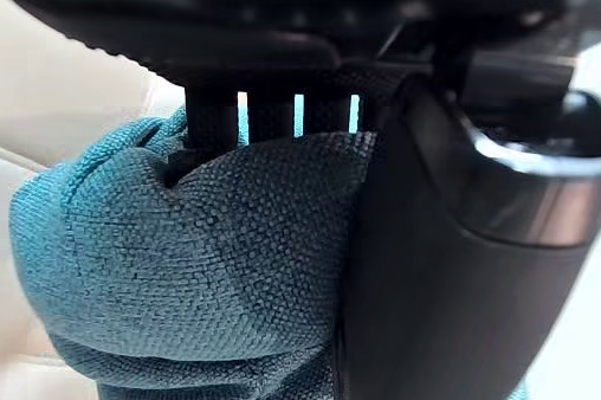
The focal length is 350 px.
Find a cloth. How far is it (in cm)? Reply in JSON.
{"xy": [209, 269], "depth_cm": 6.0}
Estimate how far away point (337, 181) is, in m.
0.063
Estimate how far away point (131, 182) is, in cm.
6.5
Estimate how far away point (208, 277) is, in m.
0.061
